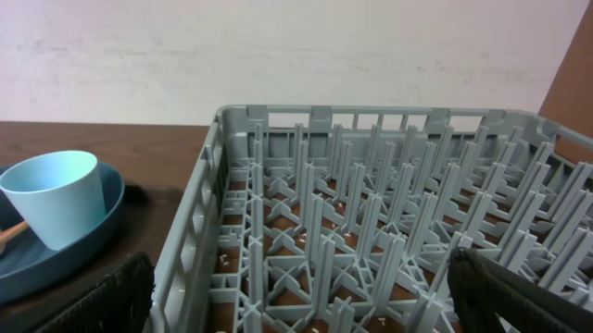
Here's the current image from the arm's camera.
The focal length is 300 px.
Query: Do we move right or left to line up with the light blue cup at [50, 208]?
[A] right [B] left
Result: [B] left
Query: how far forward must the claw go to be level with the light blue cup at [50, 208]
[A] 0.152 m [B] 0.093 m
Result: [A] 0.152 m
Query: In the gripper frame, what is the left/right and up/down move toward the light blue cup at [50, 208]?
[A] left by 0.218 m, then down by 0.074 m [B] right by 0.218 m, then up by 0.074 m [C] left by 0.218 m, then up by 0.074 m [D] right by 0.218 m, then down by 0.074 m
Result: [A] left by 0.218 m, then down by 0.074 m
